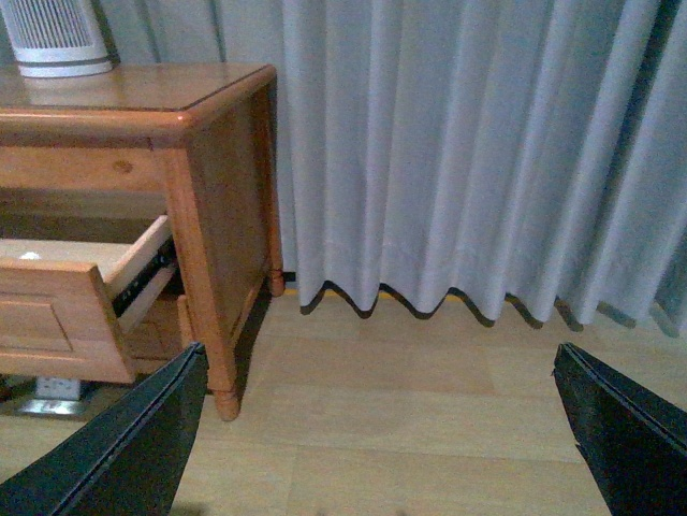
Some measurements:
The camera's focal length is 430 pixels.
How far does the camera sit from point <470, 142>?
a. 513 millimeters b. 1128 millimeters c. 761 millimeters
c
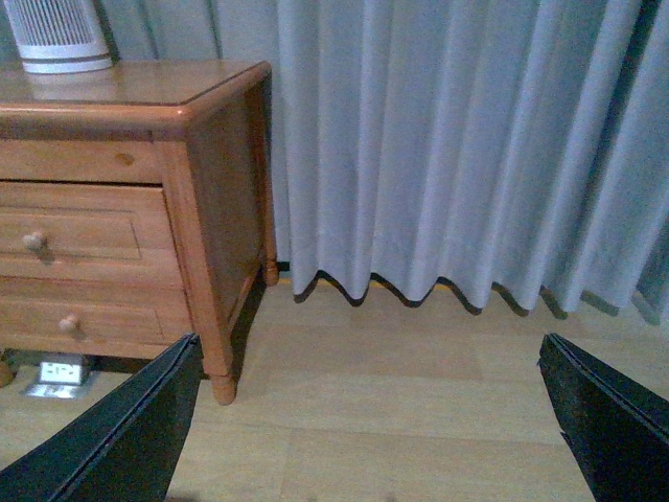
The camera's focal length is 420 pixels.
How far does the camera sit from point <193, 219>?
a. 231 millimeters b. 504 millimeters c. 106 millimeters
b
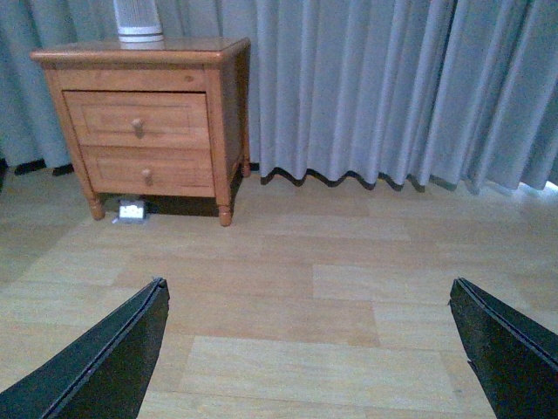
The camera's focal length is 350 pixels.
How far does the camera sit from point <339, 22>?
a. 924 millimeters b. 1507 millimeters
a
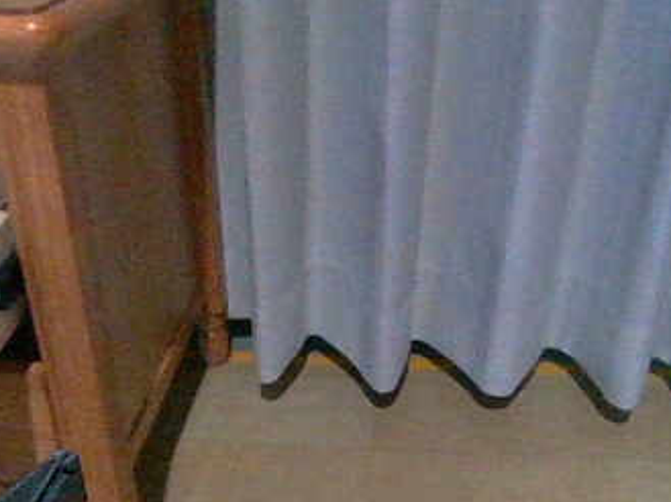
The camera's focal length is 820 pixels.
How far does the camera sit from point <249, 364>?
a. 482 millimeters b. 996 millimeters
b
